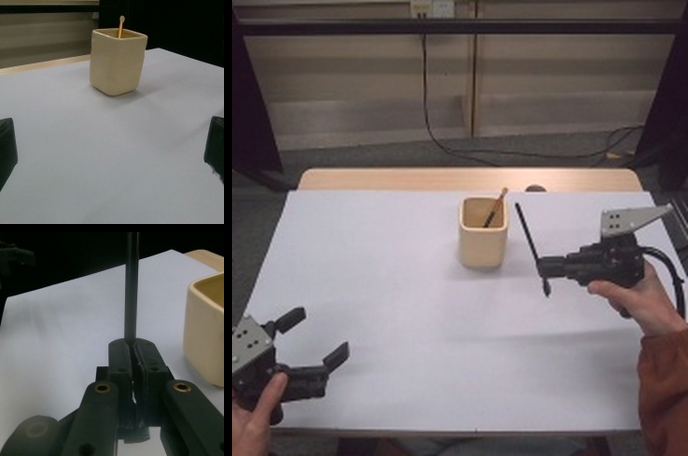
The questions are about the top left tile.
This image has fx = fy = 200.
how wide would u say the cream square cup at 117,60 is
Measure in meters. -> approx. 0.096 m
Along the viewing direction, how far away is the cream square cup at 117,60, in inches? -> approx. 13.6 in
